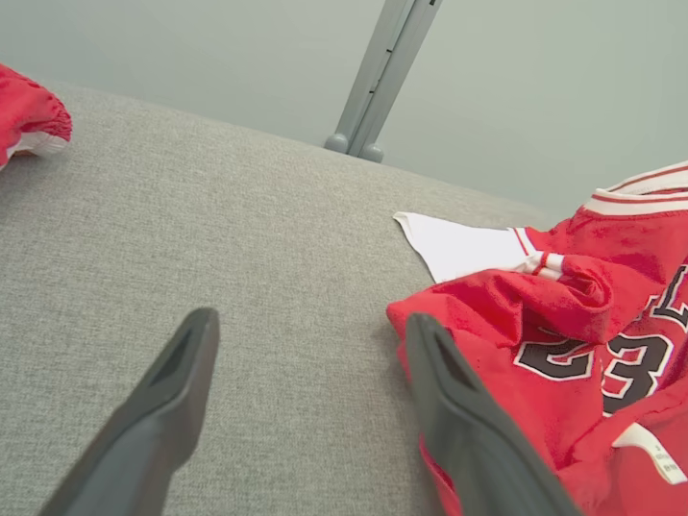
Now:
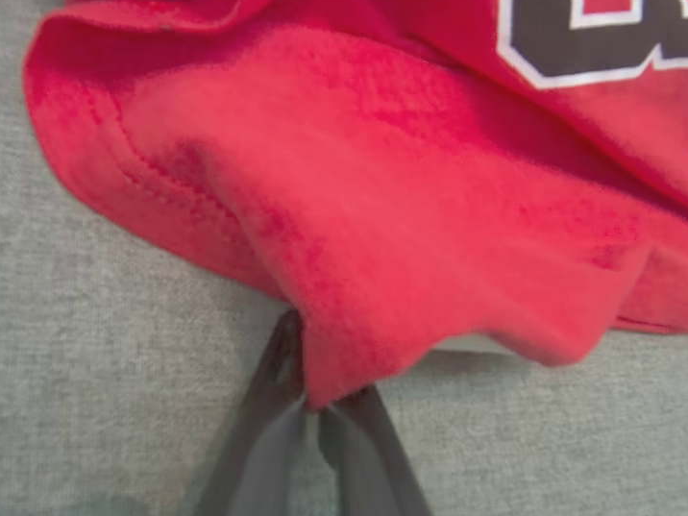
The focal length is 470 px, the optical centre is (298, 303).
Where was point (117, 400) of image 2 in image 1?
[306, 339]
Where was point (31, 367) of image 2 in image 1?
[280, 326]
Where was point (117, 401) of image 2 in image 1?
[307, 339]
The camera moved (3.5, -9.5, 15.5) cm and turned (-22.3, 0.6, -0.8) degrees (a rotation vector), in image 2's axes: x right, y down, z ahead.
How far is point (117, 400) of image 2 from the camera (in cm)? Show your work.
In image 1: (306, 339)
Lens distortion: small
Corrected for the turn = (306, 339) rotated by (22.3, -0.6, 0.8) degrees = (302, 151)
Shift in y = 151 - 400 = -249 px
Pixels from centre = 151 - 303 = -152 px
Depth = (focal length * move down - pixels from centre * move ahead) / shift = (470 * (-9.5) - (-152) * 15.5) / (-249) = (-4465 - (-2356)) / (-249) = -2109 / (-249) = 8.5 cm
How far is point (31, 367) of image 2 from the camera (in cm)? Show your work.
In image 1: (280, 326)
Lens distortion: small
Corrected for the turn = (280, 326) rotated by (22.3, -0.6, 0.8) degrees = (275, 136)
Shift in x = 275 - 31 = 244 px
Pixels from centre = 275 - 298 = -23 px
Depth = (focal length * move right - pixels from centre * move ahead) / shift = (470 * 3.5 - (-23) * 15.5) / 244 = (1645 - (-356.5)) / 244 = 2001.5 / 244 = 8.2 cm
